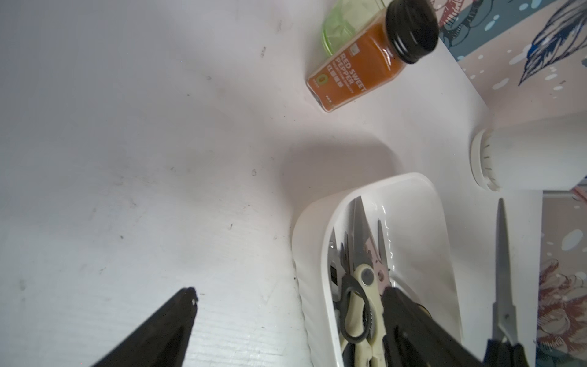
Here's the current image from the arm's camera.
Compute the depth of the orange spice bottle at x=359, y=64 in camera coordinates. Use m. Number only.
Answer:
0.167
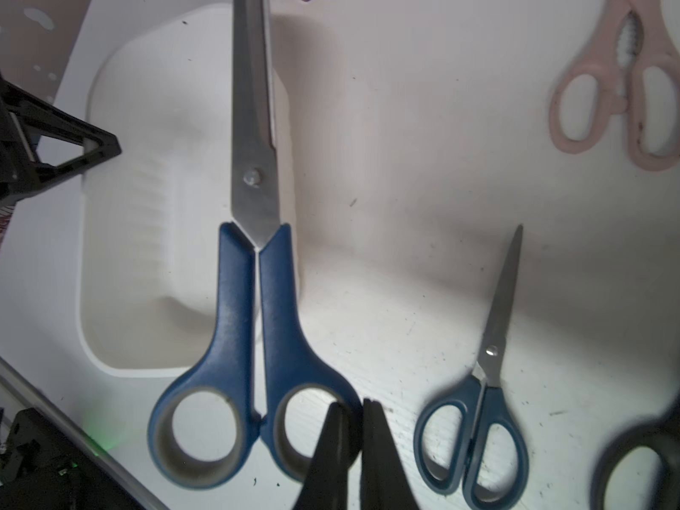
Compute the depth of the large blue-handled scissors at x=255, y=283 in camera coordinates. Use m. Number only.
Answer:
0.094
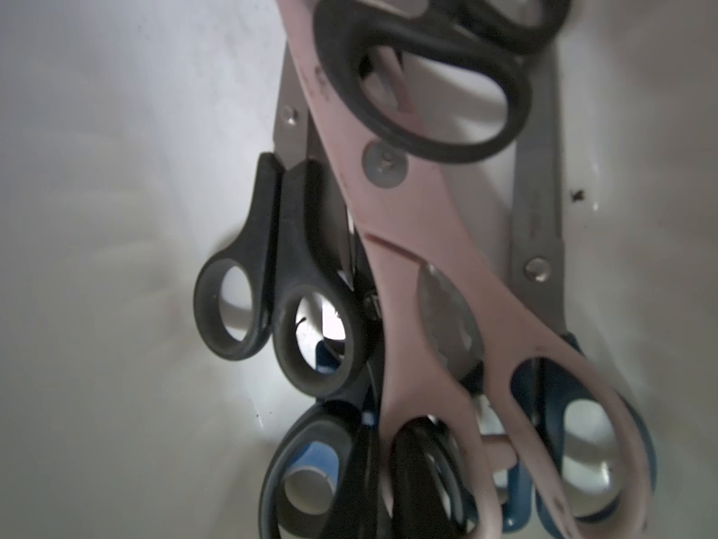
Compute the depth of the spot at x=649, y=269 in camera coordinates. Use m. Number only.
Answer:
0.082
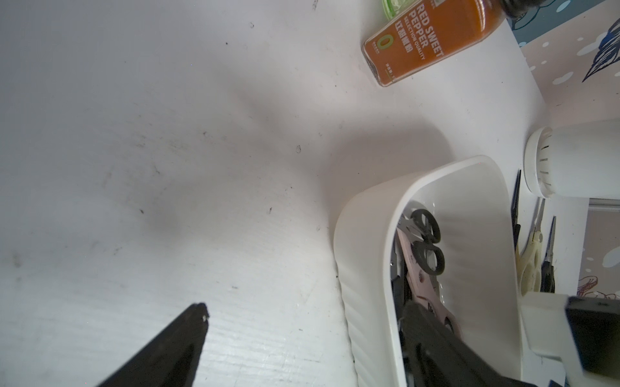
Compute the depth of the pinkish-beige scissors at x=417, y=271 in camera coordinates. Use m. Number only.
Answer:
0.186
